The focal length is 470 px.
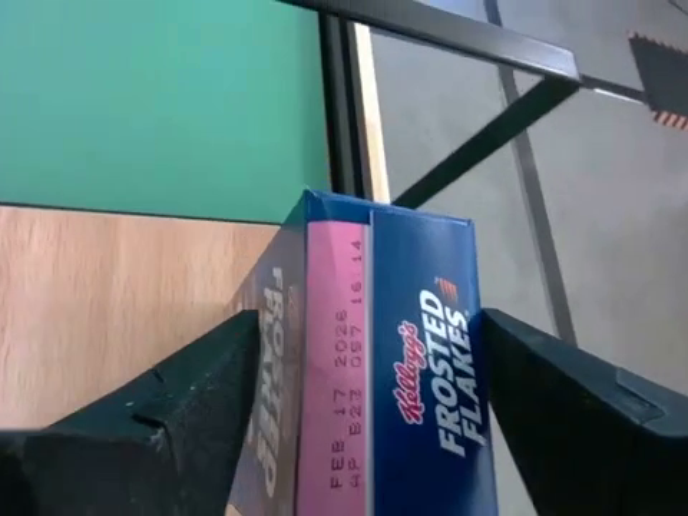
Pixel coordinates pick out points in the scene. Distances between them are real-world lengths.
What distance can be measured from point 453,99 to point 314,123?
4.845 ft

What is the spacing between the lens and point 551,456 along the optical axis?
7.8 centimetres

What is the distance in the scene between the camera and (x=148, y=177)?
26.1cm

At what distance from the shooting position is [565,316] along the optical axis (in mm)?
1559

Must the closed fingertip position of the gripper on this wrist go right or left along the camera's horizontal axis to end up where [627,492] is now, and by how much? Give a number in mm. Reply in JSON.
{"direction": "right", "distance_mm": 29}

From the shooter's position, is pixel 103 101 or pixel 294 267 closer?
pixel 294 267

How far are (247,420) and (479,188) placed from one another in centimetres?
159.2

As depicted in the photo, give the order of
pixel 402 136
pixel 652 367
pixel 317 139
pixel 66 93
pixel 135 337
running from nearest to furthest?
pixel 135 337 → pixel 66 93 → pixel 317 139 → pixel 402 136 → pixel 652 367

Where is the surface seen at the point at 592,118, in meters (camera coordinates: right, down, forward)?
(1.070, -0.602, 2.010)

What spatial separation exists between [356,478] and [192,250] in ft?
0.521

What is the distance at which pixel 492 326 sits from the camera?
0.324ft

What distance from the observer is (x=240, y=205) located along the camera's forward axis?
27.5 centimetres

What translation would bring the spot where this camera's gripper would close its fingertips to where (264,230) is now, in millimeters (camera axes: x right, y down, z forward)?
(-48, -32, 122)

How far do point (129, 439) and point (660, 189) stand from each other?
8.011 feet

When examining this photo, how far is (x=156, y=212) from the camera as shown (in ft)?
0.845

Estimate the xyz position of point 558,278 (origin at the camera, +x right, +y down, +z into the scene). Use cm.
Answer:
(73.5, 7.1, 160.7)

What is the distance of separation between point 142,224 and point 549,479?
187mm

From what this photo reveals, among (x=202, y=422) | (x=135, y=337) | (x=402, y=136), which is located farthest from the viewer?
(x=402, y=136)

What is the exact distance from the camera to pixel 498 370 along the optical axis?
95mm

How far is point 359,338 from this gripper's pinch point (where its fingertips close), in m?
0.023

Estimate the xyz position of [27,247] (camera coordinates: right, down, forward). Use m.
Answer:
(-0.130, -0.004, 0.187)

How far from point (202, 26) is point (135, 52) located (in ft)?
0.164

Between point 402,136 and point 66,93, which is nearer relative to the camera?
point 66,93

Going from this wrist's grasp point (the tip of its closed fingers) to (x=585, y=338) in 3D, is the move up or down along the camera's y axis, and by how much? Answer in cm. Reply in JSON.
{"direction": "down", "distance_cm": 25.2}

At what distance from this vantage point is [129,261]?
0.204 metres

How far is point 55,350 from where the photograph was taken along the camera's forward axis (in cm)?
17.9

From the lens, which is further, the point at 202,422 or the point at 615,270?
the point at 615,270
